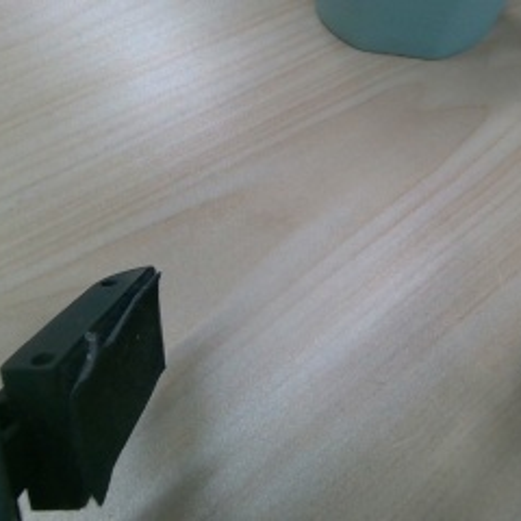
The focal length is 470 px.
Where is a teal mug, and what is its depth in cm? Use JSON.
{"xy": [426, 29], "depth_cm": 16.0}
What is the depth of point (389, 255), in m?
0.132
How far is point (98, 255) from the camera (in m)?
0.129
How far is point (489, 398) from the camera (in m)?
0.114
